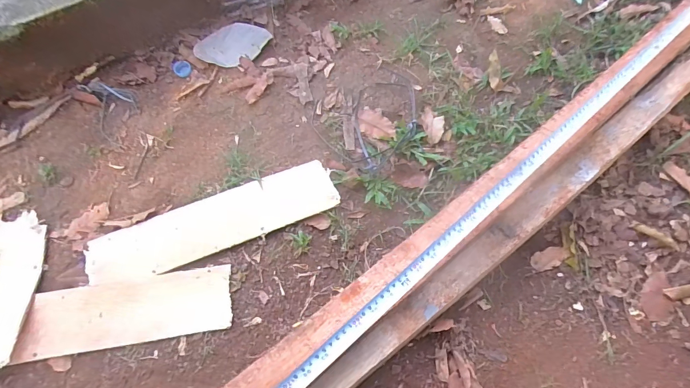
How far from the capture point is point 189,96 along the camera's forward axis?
2.363ft

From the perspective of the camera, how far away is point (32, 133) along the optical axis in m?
0.70

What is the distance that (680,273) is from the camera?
563 millimetres

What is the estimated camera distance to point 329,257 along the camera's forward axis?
58.8 centimetres

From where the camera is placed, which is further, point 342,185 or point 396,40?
point 396,40

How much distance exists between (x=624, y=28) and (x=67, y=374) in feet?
3.78

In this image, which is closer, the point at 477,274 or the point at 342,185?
the point at 477,274

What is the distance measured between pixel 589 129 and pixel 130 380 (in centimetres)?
77.1

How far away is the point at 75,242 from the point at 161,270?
0.523 feet

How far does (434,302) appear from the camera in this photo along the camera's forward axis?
498 mm

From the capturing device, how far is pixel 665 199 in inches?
24.30

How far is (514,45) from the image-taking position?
0.75 m

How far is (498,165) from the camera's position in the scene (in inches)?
21.78

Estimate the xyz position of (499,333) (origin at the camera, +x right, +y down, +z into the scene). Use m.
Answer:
(0.222, 0.201, 0.530)

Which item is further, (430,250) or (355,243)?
(355,243)

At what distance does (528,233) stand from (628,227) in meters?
0.20

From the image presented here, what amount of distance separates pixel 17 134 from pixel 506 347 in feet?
3.02

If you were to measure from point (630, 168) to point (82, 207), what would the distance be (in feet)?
3.11

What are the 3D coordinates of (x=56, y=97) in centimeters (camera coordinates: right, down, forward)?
(-57.5, -19.2, 73.5)

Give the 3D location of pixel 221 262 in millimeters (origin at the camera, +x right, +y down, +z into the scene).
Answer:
(-195, 108, 582)

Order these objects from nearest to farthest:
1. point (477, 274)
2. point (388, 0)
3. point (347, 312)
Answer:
1. point (347, 312)
2. point (477, 274)
3. point (388, 0)

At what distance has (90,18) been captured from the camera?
70.2 cm

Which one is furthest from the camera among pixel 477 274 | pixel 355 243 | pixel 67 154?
pixel 67 154
